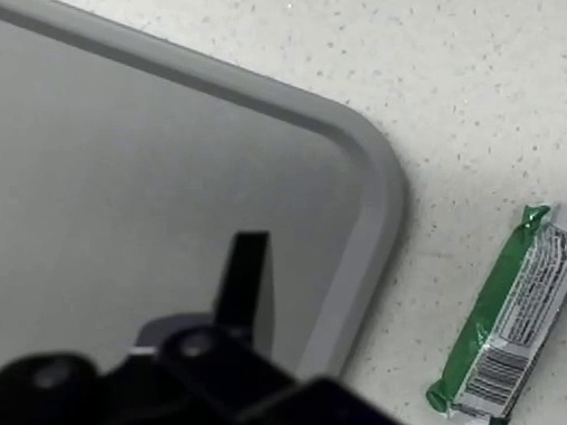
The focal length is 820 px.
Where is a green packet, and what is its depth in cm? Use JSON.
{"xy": [512, 318], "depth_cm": 43.0}
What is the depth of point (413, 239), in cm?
44.3
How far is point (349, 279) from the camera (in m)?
0.433
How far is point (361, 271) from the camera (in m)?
0.428
